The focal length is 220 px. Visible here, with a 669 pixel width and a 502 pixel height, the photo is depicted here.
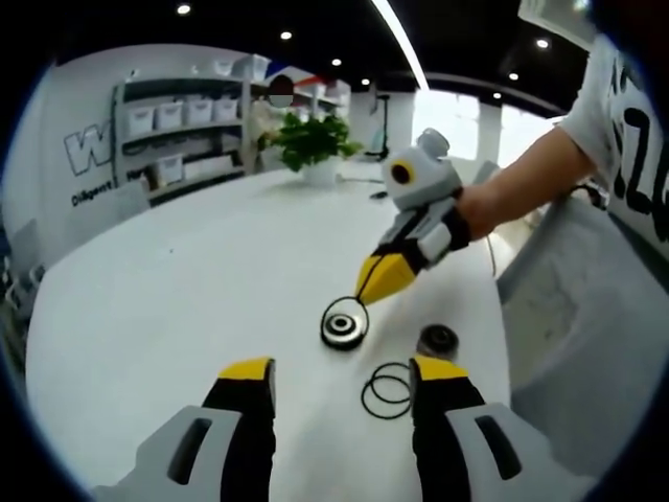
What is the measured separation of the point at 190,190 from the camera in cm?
201.8

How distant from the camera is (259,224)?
497mm

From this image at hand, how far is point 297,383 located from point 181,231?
503 mm

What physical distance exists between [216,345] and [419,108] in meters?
5.476

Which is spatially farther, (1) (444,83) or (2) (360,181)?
(1) (444,83)

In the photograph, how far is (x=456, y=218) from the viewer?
189mm

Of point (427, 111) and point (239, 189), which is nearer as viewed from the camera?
point (239, 189)

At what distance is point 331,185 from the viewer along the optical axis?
871 mm

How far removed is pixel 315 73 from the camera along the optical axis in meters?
3.135

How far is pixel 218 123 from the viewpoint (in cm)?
171.3

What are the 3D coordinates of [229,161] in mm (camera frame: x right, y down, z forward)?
(-1331, -1149, 2272)

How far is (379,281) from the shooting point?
17.5 cm

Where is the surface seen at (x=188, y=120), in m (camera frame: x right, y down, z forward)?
(-1.427, -1.284, 1.441)

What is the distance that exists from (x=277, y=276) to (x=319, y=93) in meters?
3.825

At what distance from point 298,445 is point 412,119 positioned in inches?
214.78

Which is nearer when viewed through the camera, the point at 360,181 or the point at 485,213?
the point at 485,213

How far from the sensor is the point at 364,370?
0.185 m
